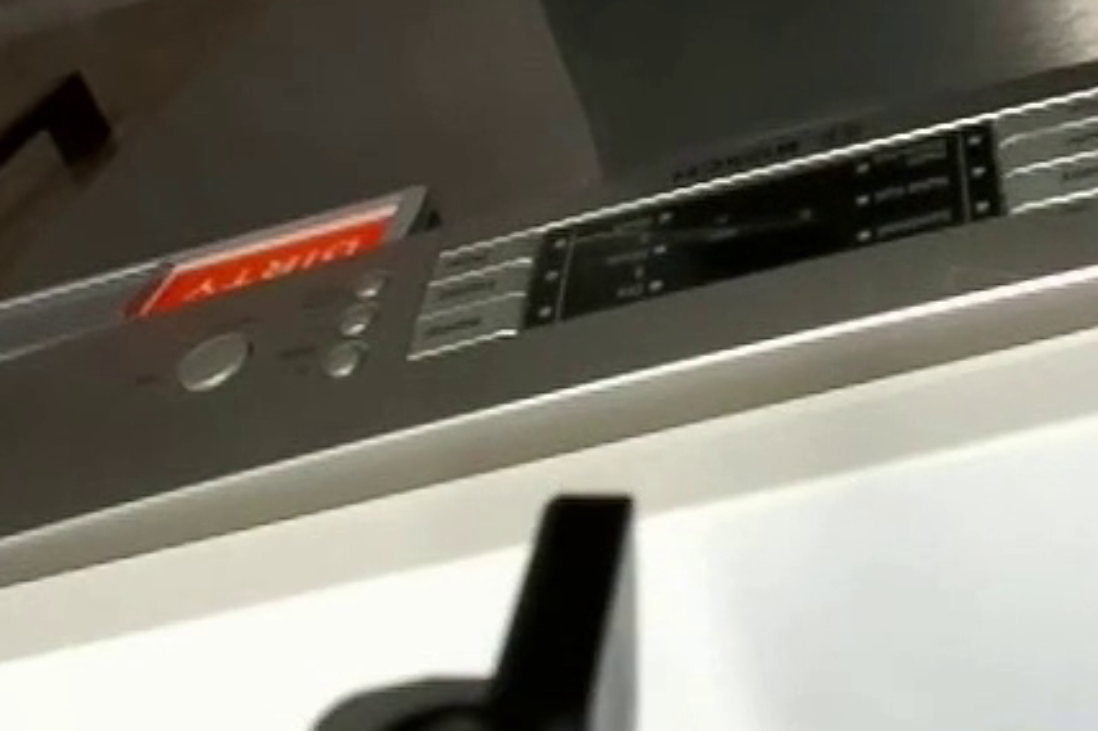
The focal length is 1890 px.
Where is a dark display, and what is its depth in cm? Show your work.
Location: (901, 191)
Edges: (534, 278), (994, 169)
Span in the image = sqrt((994 - 534)^2 + (278 - 169)^2) = 473 px
Actual span ≈ 11.8 cm
Depth = focal length * actual span / span in the image = 1890 * 11.8 / 473 = 47.2 cm
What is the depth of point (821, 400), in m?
0.41
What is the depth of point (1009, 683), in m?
0.41
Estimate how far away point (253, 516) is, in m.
0.45
